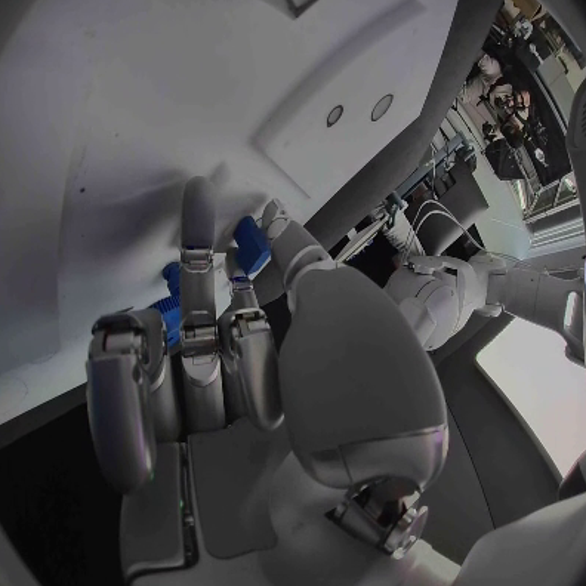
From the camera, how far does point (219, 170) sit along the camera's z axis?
8.7 cm

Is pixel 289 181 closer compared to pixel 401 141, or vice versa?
pixel 289 181

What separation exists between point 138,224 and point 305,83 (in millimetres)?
94

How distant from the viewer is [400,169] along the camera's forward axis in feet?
1.145

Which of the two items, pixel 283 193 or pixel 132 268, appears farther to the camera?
pixel 283 193

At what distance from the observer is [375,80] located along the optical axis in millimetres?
84

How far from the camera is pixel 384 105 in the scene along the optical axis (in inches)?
4.38

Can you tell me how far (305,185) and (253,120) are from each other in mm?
72

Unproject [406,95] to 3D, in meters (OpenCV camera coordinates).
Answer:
(0.092, -0.127, 0.115)

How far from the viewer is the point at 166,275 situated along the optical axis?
118 millimetres

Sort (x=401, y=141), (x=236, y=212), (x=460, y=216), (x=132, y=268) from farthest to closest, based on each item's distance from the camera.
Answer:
(x=460, y=216) > (x=401, y=141) > (x=236, y=212) > (x=132, y=268)

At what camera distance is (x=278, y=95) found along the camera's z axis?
0.072 meters

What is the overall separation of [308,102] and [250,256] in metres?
0.077

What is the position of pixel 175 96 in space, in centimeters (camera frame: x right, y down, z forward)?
(-3.8, -5.1, 4.5)

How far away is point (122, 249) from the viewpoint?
7.6 centimetres

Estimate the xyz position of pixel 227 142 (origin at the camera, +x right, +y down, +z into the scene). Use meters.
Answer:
(-0.029, -0.054, 0.077)

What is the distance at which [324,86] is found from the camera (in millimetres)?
73

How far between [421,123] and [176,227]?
329 millimetres

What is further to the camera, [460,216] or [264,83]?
[460,216]

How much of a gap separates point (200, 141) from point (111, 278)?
79 millimetres

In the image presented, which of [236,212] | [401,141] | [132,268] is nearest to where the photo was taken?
[132,268]

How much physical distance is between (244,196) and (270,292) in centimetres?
37.5

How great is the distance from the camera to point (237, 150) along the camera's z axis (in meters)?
0.084
